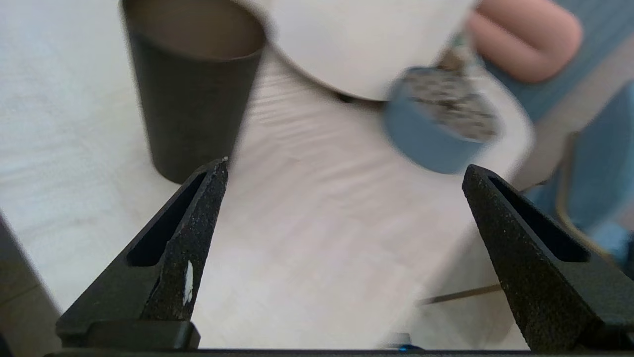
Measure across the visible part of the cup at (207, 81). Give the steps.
True size ≈ 7.4 cm
Edges: (137, 94), (257, 72)
Size in the image = √((257 − 137)² + (94 − 72)²) = 122 px
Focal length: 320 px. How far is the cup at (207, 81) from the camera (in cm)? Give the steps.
Distance from the camera = focal length × true size / size in the image = 320 × 7.4 / 122 = 19.4 cm
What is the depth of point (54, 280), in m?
0.177
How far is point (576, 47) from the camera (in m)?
0.966
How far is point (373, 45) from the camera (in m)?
0.313
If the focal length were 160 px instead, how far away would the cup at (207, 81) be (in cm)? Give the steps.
Distance from the camera = focal length × true size / size in the image = 160 × 7.4 / 122 = 9.7 cm
